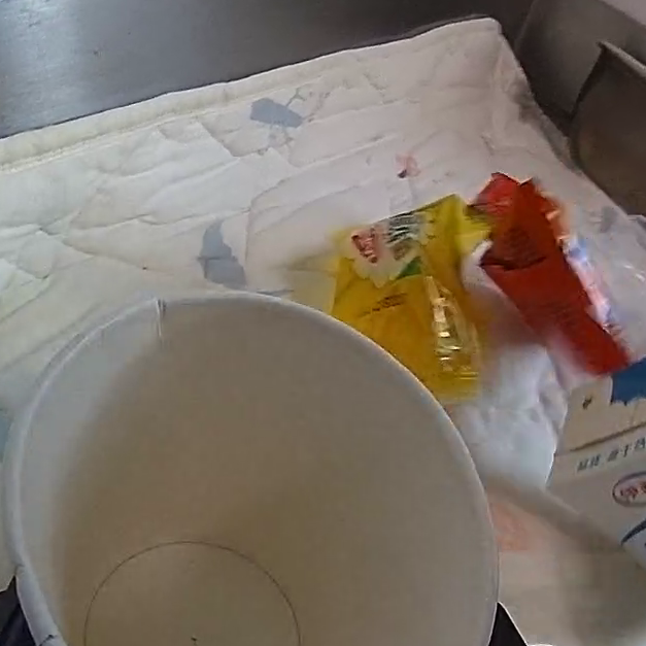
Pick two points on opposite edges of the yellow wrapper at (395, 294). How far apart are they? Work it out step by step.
Actual size: about 4.5 cm
Endpoints: (333, 291), (467, 299)
Apparent size = sqrt((467 - 333)^2 + (299 - 291)^2) = 134 px
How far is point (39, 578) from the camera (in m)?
0.072
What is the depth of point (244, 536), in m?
0.131
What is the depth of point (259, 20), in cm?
24.3
